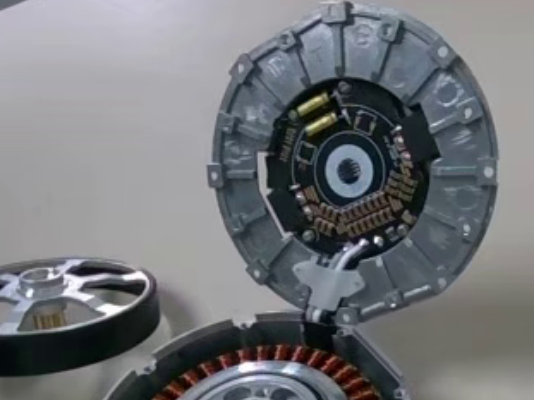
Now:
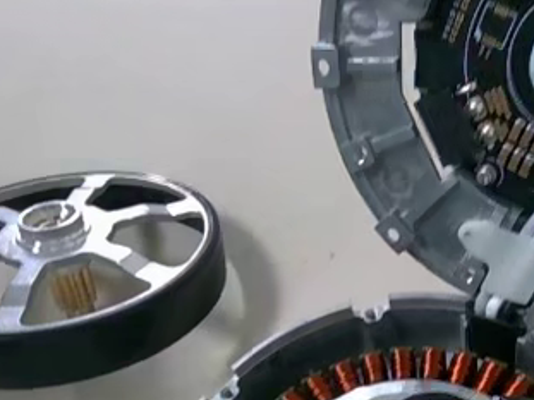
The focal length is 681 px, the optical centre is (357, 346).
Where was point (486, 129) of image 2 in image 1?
[307, 209]
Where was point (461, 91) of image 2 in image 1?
[291, 189]
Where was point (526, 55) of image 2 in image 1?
[323, 168]
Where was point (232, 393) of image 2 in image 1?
[151, 369]
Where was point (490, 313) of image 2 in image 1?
[315, 319]
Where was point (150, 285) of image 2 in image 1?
[104, 314]
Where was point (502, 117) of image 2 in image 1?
[314, 202]
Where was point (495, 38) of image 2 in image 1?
[306, 159]
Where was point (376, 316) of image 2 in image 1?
[247, 326]
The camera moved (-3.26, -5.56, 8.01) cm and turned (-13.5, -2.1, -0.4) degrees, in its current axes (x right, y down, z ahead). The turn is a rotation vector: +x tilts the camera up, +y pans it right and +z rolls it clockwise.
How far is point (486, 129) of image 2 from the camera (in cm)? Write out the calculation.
Match in image 1: (307, 209)
Lens distortion: small
Corrected for the turn = (307, 209) rotated by (13.5, 2.1, 0.4) degrees = (331, 30)
Shift in x = 331 − 486 = -155 px
Pixels from centre = 331 − 357 = -26 px
Depth = (focal length × move right − pixels from centre × move ahead) ÷ shift = (681 × (-3.26) − (-26) × 8.01) ÷ (-155) = (-2220.06 − (-208.26)) ÷ (-155) = -2011.8 ÷ (-155) = 13.0 cm
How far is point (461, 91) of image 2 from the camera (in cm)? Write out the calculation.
Match in image 1: (291, 189)
Lens distortion: small
Corrected for the turn = (291, 189) rotated by (13.5, 2.1, 0.4) degrees = (313, 7)
Shift in x = 313 − 461 = -148 px
Pixels from centre = 313 − 357 = -44 px
Depth = (focal length × move right − pixels from centre × move ahead) ÷ shift = (681 × (-3.26) − (-44) × 8.01) ÷ (-148) = (-2220.06 − (-352.44)) ÷ (-148) = -1867.62 ÷ (-148) = 12.6 cm
